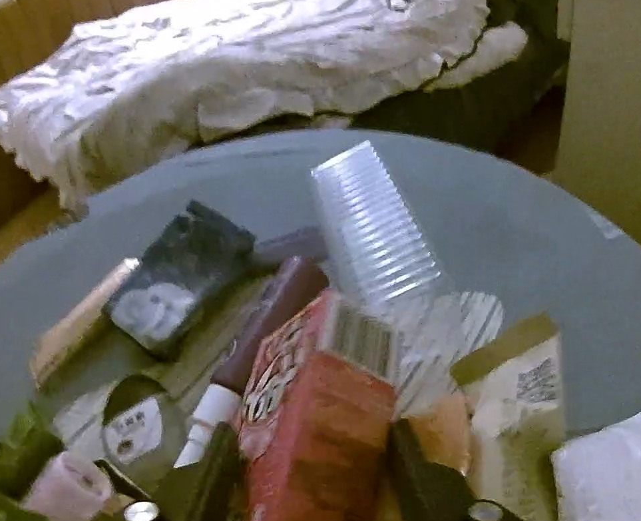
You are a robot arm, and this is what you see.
The camera is separated from the red carton at column 312, row 465 by 9.2 centimetres.
The depth of the spot at pixel column 165, row 190 is 30.2 centimetres.
Between the spot at pixel column 403, row 408 and the spot at pixel column 547, row 442, the one more in the foreground is the spot at pixel column 547, row 442.
The spot at pixel column 358, row 417 is at a depth of 10.5 centimetres.
From the lens, the spot at pixel column 112, row 432 is about 15.5 centimetres away.
From where the picture was taken, the spot at pixel column 620, row 167 is about 47.5 centimetres away.
